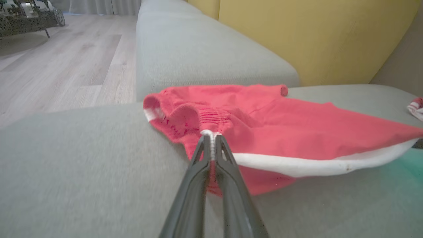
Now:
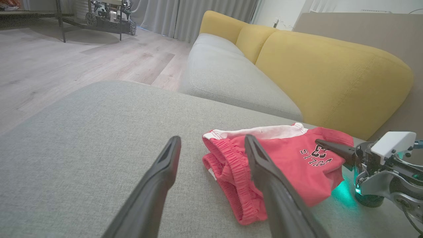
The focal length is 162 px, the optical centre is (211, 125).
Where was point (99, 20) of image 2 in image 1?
[12, 20]
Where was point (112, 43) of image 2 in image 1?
[40, 44]
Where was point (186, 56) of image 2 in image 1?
[134, 33]
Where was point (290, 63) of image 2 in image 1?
[263, 9]
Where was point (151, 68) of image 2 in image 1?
[97, 62]
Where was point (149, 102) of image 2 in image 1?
[73, 160]
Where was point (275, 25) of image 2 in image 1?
out of view
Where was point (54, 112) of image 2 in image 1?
out of view
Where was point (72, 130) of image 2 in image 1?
out of view
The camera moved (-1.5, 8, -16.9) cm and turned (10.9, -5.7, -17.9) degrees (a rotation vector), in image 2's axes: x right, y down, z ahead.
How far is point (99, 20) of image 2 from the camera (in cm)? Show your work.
In image 1: (12, 20)
Lens distortion: too large to triangulate
Estimated depth ≈ 219.9 cm
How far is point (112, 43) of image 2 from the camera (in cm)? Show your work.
In image 1: (40, 44)
Lens distortion: too large to triangulate
Estimated depth ≈ 189.8 cm
